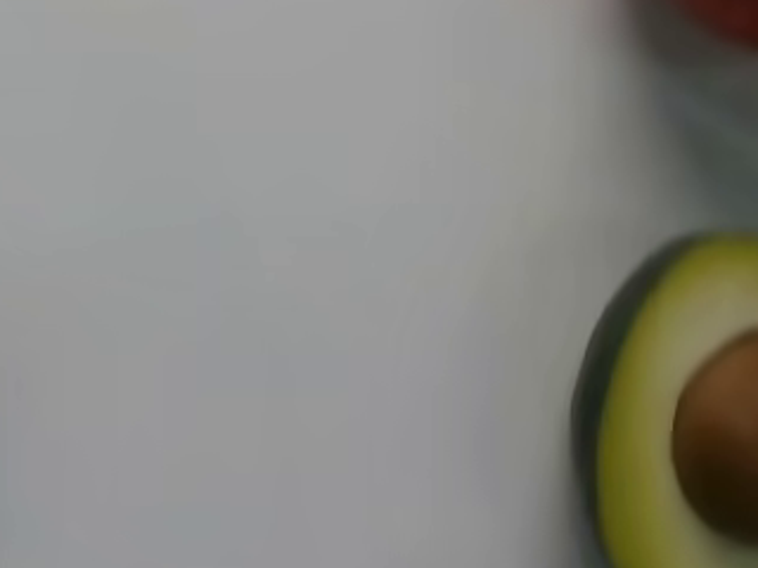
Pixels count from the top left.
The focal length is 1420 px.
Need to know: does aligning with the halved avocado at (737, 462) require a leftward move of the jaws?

no

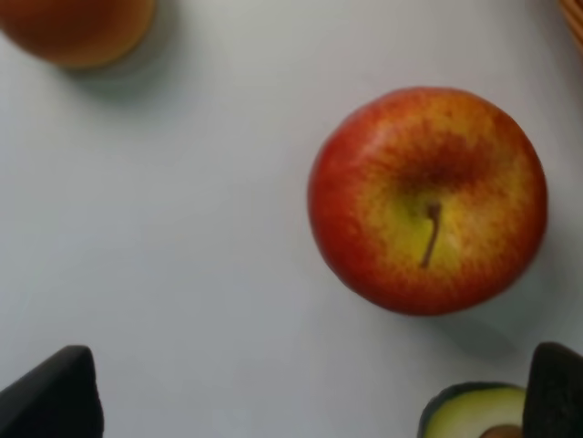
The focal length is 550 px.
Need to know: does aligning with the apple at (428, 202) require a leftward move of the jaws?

no

